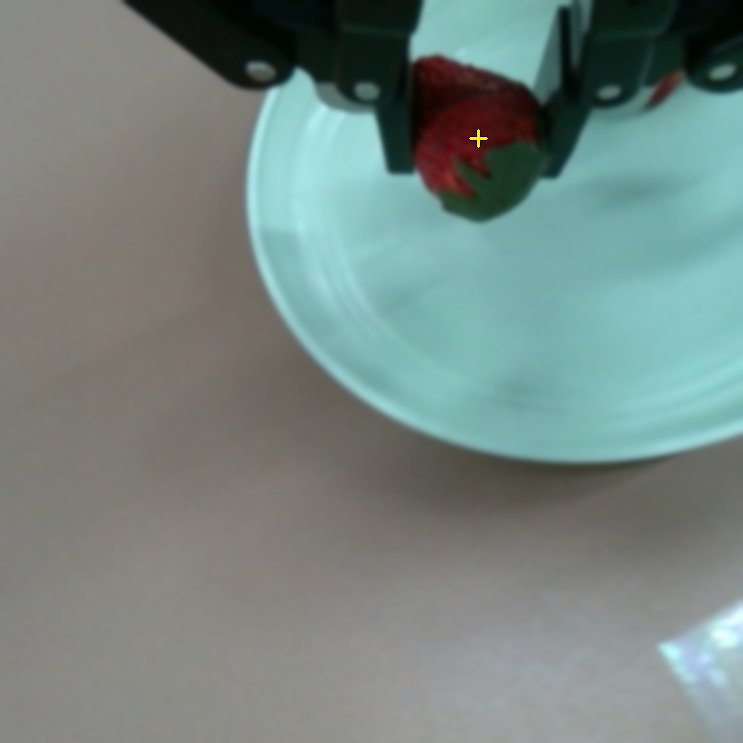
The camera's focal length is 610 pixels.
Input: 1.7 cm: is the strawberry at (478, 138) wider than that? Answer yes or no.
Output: yes
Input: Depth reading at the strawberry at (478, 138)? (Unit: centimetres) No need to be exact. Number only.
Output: 13
